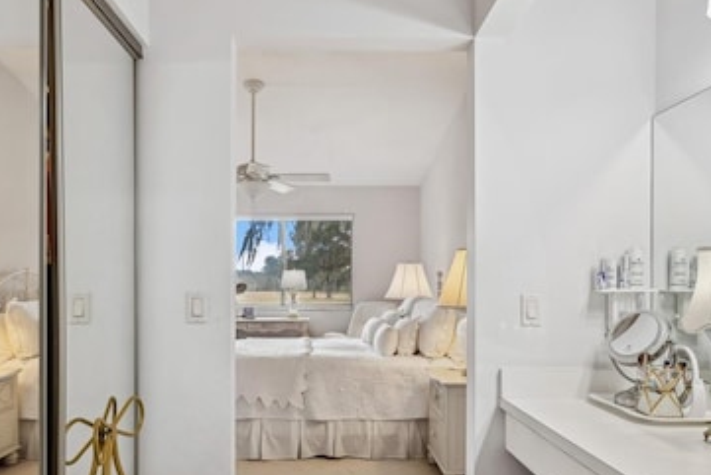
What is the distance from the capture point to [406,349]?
4.56 metres

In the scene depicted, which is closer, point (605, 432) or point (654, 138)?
point (605, 432)

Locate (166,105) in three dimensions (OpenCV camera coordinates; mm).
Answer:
(-710, -488, 2319)

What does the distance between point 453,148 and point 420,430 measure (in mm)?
2562

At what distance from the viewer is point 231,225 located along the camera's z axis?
7.55 feet

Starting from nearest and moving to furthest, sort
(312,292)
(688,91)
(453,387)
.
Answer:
(688,91)
(453,387)
(312,292)

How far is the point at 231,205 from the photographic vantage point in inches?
91.7

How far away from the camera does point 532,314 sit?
236 centimetres

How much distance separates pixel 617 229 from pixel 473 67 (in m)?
0.82

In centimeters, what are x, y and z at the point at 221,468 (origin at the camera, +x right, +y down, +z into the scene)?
(-50, 87, 225)

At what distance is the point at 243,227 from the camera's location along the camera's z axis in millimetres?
7613

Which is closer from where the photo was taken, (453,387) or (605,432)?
(605,432)

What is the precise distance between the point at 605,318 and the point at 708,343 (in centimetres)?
34

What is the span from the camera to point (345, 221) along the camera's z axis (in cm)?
764

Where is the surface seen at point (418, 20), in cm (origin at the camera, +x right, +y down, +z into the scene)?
(23, -80, 240)

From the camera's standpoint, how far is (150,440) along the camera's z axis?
224 centimetres

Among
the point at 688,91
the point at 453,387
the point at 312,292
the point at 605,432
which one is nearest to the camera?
the point at 605,432

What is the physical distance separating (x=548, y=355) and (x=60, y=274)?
1724mm

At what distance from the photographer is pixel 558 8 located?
2.45 meters

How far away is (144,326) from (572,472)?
153cm

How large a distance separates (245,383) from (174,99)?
2.31 metres

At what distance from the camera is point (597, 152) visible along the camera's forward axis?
7.97 ft
